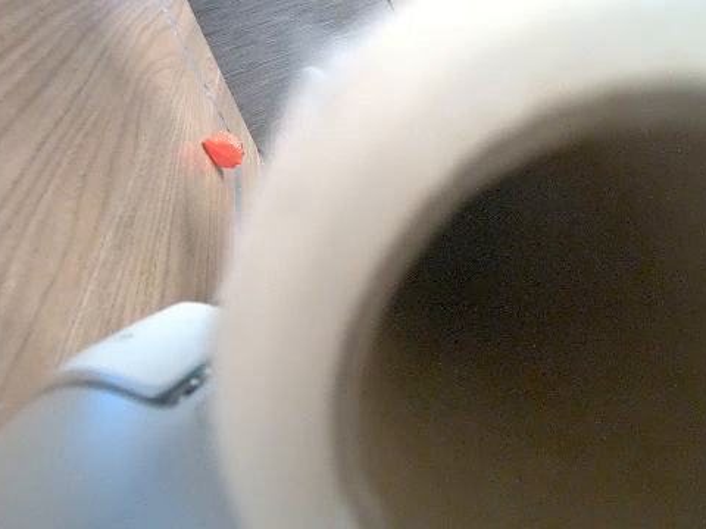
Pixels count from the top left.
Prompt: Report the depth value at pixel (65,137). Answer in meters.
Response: 0.207 m

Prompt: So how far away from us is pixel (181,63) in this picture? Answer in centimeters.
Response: 48.3 cm

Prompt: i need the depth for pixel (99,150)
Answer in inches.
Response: 9.2 in

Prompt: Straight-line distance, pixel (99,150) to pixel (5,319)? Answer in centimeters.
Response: 13.4 cm

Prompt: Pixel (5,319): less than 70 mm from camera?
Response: No

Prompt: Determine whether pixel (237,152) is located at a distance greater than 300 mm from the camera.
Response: Yes

